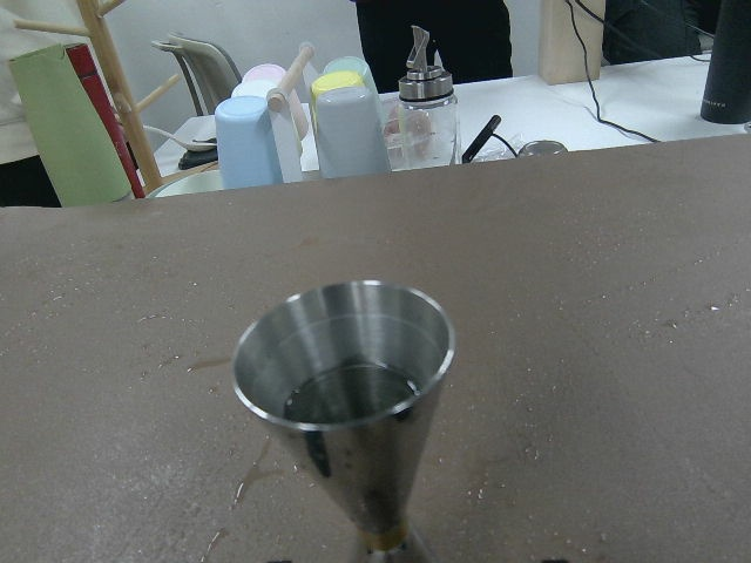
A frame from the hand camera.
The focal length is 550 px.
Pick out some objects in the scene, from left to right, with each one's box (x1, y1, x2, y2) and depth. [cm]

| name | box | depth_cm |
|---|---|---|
| wooden stand | [15, 0, 180, 195] | 64.1 |
| gray chair | [151, 33, 242, 115] | 127.0 |
| metal jigger | [234, 282, 454, 562] | 13.9 |
| yellow plastic cup | [311, 70, 365, 104] | 56.5 |
| wooden stand | [539, 0, 605, 84] | 99.1 |
| black bottle | [701, 0, 751, 123] | 74.8 |

